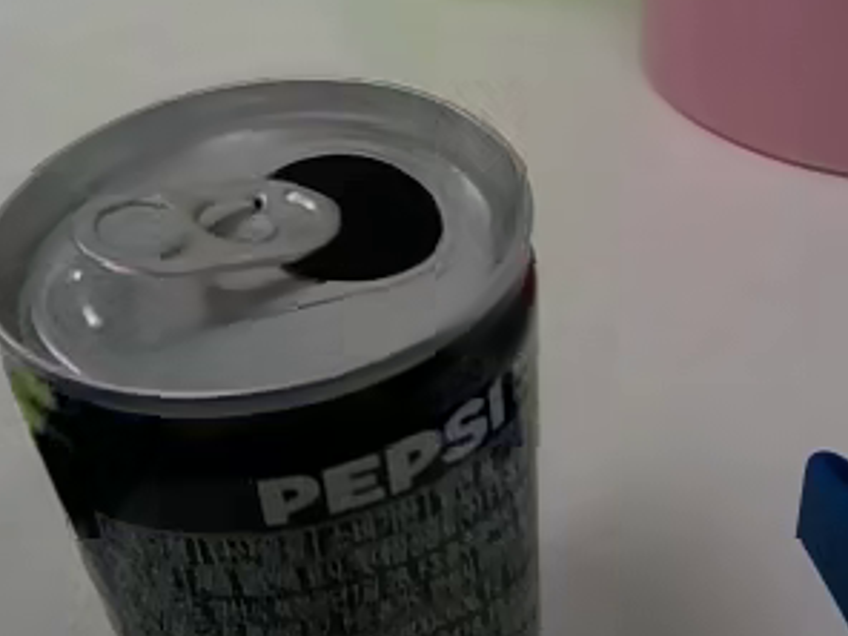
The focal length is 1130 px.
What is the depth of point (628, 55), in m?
0.352
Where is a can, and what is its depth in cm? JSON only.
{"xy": [290, 411], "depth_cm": 8.9}
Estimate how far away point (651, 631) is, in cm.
18.2
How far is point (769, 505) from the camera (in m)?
0.201
